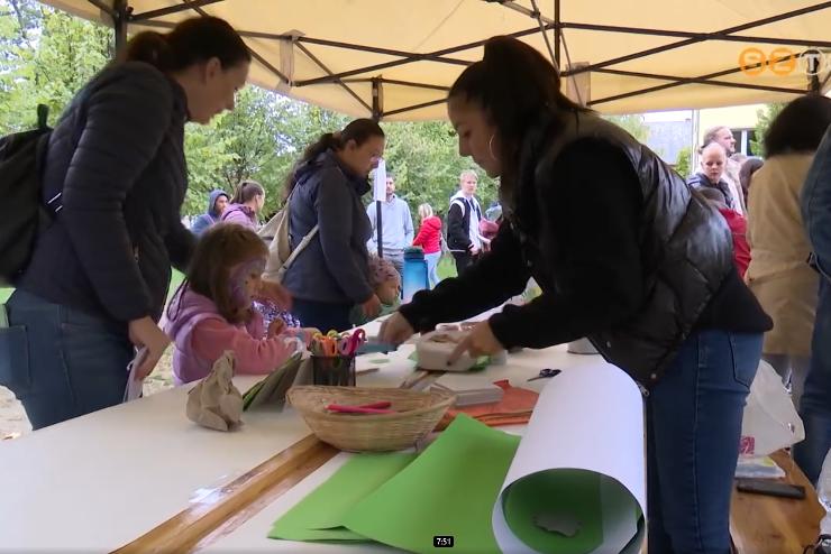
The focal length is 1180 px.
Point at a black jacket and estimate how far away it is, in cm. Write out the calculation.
Pixel: (603, 256)
Opposite edges: (404, 306), (734, 269)
Span in pixels = sqrt((734 - 404)^2 + (306 - 269)^2) = 332 px
Physical span ≈ 67.9 cm
Distance = focal length * physical span / span in pixels = 1180 * 67.9 / 332 = 241.3 cm
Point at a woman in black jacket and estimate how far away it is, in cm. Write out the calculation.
Pixel: (337, 227)
Opposite edges: (323, 330), (346, 126)
Span in pixels = sqrt((346 - 323)^2 + (330 - 126)^2) = 205 px
Physical span ≈ 73.9 cm
Distance = focal length * physical span / span in pixels = 1180 * 73.9 / 205 = 425.4 cm
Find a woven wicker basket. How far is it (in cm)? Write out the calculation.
Pixel: (368, 424)
Opposite edges: (290, 402), (440, 417)
Span in pixels = sqrt((440 - 290)^2 + (417 - 402)^2) = 151 px
Physical span ≈ 29.4 cm
Distance = focal length * physical span / span in pixels = 1180 * 29.4 / 151 = 229.7 cm
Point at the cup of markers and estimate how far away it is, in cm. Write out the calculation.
Pixel: (335, 357)
Opposite edges: (323, 384), (347, 331)
Span in pixels = sqrt((347 - 323)^2 + (384 - 331)^2) = 58 px
Physical span ≈ 13.1 cm
Distance = focal length * physical span / span in pixels = 1180 * 13.1 / 58 = 266.5 cm
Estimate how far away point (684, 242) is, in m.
2.432
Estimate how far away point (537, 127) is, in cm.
241.9
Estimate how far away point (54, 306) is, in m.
2.706
